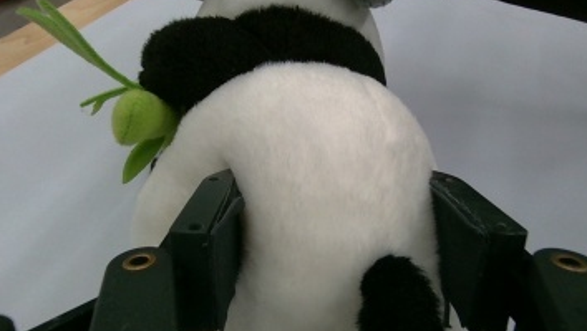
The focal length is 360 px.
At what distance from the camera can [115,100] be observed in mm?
289

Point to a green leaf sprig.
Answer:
(133, 116)

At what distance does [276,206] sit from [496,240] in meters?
0.06

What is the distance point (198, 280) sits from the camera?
0.07 metres

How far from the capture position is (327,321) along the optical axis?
0.08 metres

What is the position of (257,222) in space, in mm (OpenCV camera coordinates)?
(-9, 14, 90)

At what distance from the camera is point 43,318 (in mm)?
185

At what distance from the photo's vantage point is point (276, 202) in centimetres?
10.2

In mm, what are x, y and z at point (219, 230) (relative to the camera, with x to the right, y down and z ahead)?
(-15, 14, 75)

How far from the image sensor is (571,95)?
0.34m

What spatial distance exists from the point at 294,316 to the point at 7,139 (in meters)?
0.27

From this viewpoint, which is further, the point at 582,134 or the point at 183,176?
the point at 582,134

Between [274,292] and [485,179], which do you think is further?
[485,179]

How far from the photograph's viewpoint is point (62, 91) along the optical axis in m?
0.29

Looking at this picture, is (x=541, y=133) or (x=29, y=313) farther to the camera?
(x=541, y=133)

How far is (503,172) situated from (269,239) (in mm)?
248

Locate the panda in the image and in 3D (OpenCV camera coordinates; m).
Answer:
(320, 184), at (0.008, 0.006, 0.106)

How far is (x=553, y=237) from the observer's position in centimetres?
24.1

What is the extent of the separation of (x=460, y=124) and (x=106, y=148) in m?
0.28
